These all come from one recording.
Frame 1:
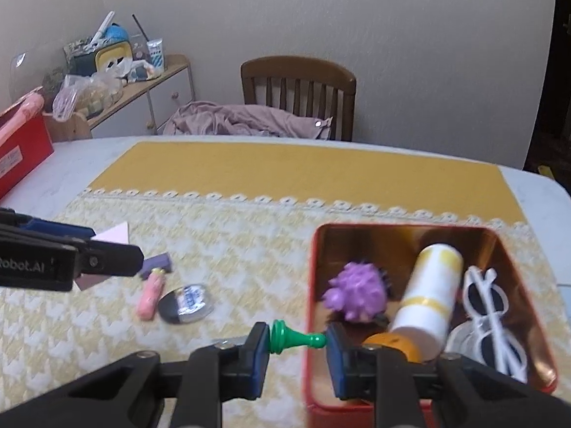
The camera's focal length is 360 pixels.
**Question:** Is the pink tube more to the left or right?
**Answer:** Left.

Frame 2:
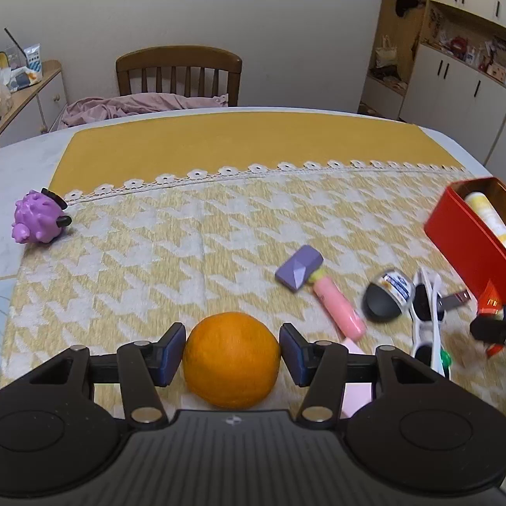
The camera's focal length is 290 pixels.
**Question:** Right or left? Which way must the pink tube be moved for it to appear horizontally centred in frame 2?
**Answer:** Left.

